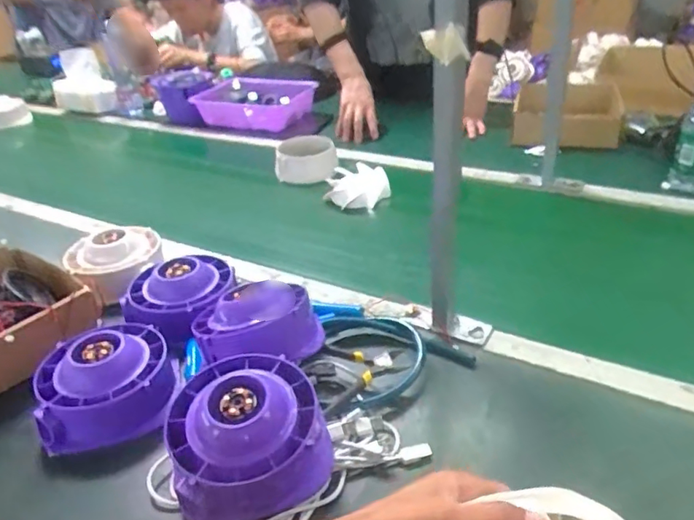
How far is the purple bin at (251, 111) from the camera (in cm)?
153.1
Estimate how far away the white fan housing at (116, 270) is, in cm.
79.5
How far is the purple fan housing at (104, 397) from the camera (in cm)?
58.4
